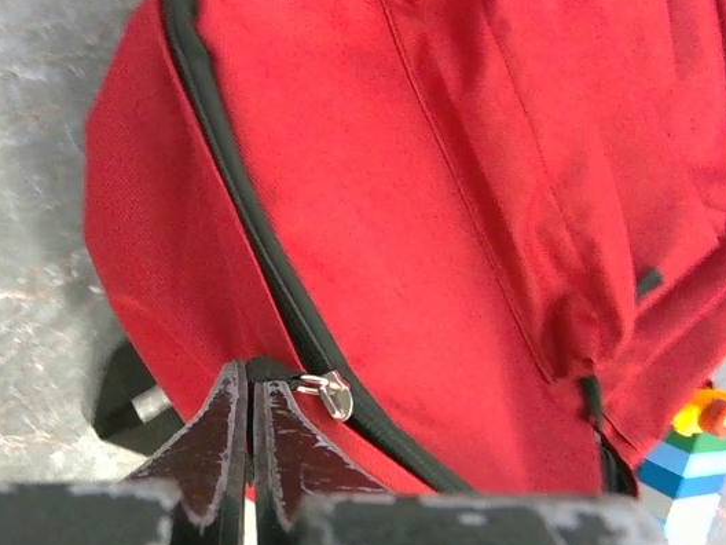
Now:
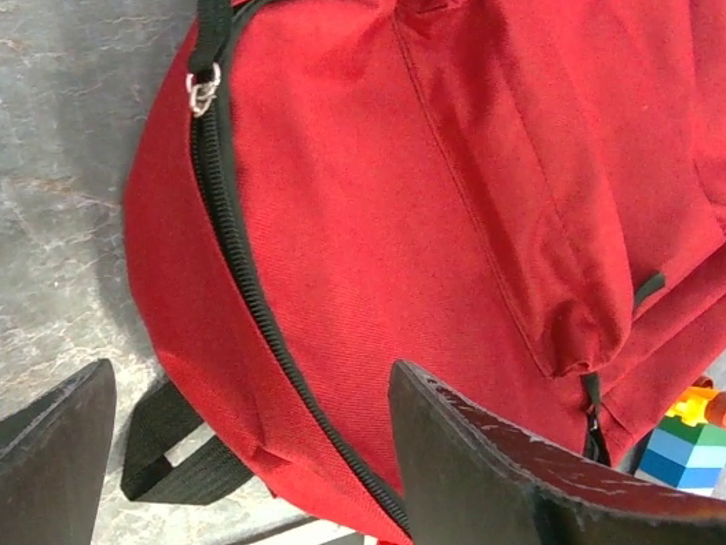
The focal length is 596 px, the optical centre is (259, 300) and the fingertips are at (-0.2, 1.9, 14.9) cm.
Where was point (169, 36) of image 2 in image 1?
[64, 123]
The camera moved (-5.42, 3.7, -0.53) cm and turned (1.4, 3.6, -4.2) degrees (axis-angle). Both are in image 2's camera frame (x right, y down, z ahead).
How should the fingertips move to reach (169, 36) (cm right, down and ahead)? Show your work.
Same point in image 1: (64, 123)
Lens distortion: small
Without the rotation = (64, 123) rotated by (-1.4, -3.6, 4.2) degrees = (37, 120)
Disparity in x = 37 − 169 = -132 px
Pixels from centre = 37 − 259 = -222 px
Depth = (focal length × move right − pixels from centre × move ahead) ÷ disparity = (596 × (-5.42) − (-222) × (-0.53)) ÷ (-132) = (-3230.32 − 117.66) ÷ (-132) = -3347.98 ÷ (-132) = 25.4 cm
Right of the camera = (x − centre x) × depth ÷ focal length = (169 − 259) × 25.4 ÷ 596 = -3.8 cm
Down from the camera = (y − centre y) × depth ÷ focal length = (36 − 300) × 25.4 ÷ 596 = -11.3 cm
Offset = (right, down, depth) − fingertips = (-3.8, -11.3, 25.4) − (-0.2, 1.9, 14.9) = (-3.6, -13.2, 10.5) cm
Would the fingertips close on that exact spot? no
